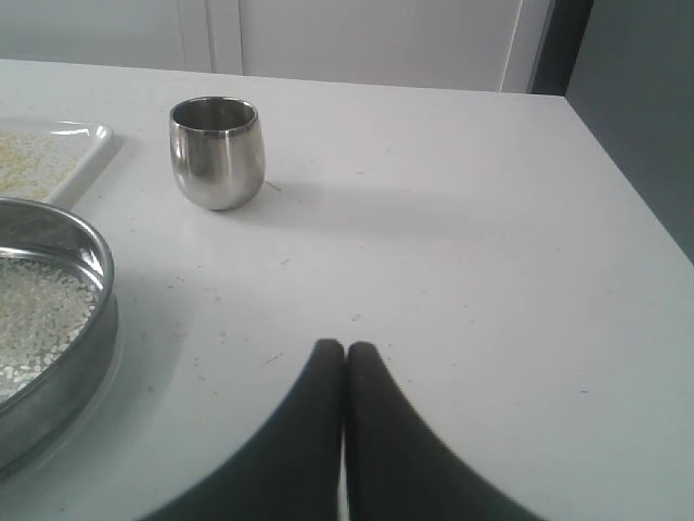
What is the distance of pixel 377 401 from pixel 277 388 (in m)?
0.230

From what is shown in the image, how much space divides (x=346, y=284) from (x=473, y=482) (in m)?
0.314

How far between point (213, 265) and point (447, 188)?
0.226 meters

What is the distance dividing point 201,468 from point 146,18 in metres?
0.949

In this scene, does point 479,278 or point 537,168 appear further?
point 537,168

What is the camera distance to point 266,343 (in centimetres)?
33.4

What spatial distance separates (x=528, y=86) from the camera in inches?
39.50

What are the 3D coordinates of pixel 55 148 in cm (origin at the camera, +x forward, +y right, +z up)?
(53.9, -29.0, 8.7)

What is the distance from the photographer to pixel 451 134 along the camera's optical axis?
0.593m

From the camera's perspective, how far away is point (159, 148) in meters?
0.551

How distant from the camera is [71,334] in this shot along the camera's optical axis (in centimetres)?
31.4

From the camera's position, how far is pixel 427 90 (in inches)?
27.65

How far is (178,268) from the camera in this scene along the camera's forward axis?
392 mm

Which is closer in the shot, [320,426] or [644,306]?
[320,426]

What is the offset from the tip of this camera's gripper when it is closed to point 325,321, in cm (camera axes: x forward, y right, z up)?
(23.0, -1.5, -2.3)

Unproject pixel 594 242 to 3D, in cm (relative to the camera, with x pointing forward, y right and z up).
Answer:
(42.9, 19.8, -0.6)

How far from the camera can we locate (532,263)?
40.5 cm

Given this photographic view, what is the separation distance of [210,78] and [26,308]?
1.536 feet

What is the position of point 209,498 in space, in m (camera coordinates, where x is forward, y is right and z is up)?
(0.060, -0.015, -0.030)

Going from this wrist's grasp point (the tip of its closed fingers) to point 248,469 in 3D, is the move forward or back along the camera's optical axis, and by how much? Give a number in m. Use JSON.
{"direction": "back", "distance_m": 0.052}

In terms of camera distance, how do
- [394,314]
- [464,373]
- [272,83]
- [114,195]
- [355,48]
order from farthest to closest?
[355,48]
[272,83]
[114,195]
[394,314]
[464,373]

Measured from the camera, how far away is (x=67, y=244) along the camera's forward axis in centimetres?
34.7

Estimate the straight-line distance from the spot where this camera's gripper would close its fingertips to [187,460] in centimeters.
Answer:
18.8

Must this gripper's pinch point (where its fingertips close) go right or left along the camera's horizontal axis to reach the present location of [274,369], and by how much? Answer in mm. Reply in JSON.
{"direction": "left", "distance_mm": 44}

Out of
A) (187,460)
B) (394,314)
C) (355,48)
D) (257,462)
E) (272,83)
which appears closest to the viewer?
(257,462)

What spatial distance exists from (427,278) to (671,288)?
17.3 cm

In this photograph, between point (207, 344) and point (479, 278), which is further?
point (479, 278)
